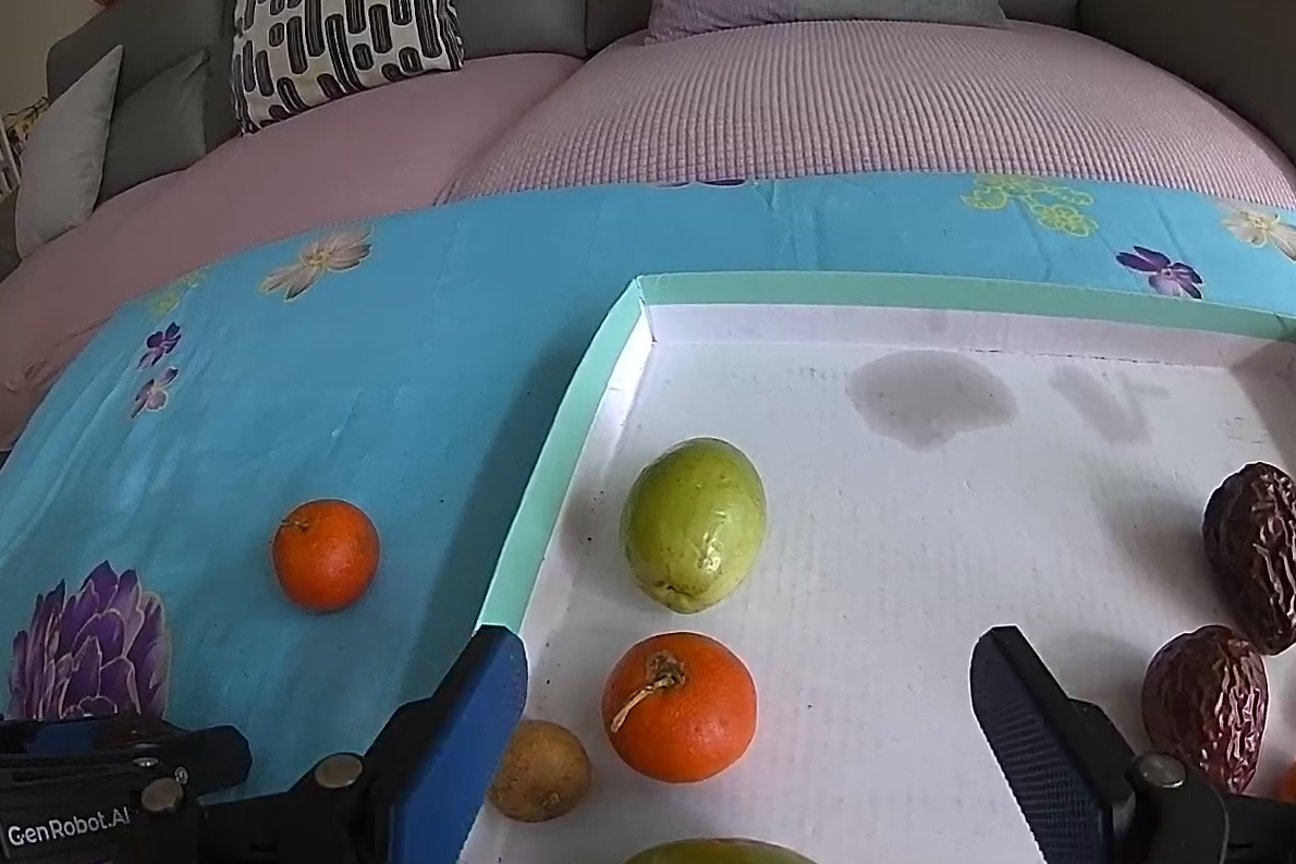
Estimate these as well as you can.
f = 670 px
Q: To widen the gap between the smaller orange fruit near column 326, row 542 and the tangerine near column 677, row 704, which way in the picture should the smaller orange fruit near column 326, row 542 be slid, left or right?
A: left
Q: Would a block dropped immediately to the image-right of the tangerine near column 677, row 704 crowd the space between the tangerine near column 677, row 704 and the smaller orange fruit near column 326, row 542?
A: no
